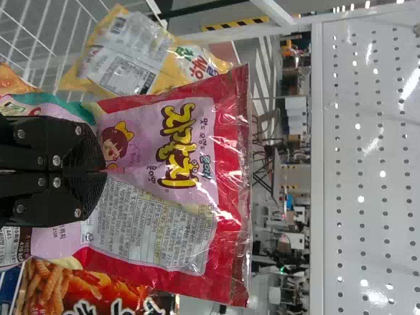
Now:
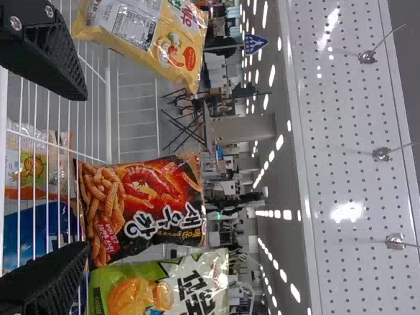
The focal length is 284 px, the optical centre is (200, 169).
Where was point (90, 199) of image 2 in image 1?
[32, 273]
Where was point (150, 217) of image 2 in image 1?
[94, 310]
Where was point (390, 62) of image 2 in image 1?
out of view
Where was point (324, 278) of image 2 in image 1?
out of view
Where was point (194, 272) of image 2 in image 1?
out of view
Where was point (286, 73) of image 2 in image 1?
[311, 142]
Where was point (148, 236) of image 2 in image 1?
out of view
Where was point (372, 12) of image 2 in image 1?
out of view
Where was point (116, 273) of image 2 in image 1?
out of view
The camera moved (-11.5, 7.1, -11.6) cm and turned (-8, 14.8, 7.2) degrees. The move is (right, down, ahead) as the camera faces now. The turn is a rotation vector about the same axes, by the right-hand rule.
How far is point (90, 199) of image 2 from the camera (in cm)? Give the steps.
Match in image 1: (32, 273)
Lens distortion: small
Corrected for the turn = (32, 273) rotated by (8, -14.8, -7.2) degrees = (-59, 274)
Shift in x = -59 - 90 = -149 px
Pixels from centre = -59 - 200 = -259 px
Depth = (focal length * move right - pixels from centre * move ahead) / shift = (284 * (-11.5) - (-259) * (-11.6)) / (-149) = (-3266 - 3004.4) / (-149) = -6270.4 / (-149) = 42.1 cm
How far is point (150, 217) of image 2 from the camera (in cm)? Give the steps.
Match in image 1: (94, 310)
Lens distortion: small
Corrected for the turn = (94, 310) rotated by (8, -14.8, -7.2) degrees = (29, 295)
Shift in x = 29 - 150 = -121 px
Pixels from centre = 29 - 200 = -171 px
Depth = (focal length * move right - pixels from centre * move ahead) / shift = (284 * (-11.5) - (-171) * (-11.6)) / (-121) = (-3266 - 1983.6) / (-121) = -5249.6 / (-121) = 43.4 cm
